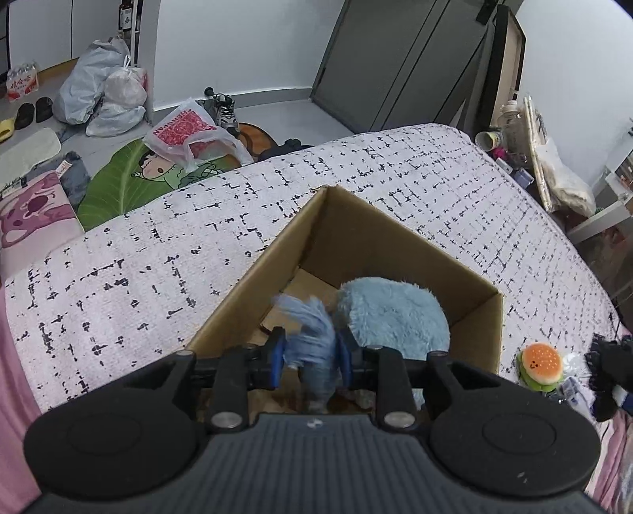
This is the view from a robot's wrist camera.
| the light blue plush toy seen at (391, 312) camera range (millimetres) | 165 |
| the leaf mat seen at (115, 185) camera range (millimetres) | 760 |
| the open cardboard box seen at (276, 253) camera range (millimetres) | 158 |
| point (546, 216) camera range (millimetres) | 509 |
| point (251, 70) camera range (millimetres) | 1093 |
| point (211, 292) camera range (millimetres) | 216 |
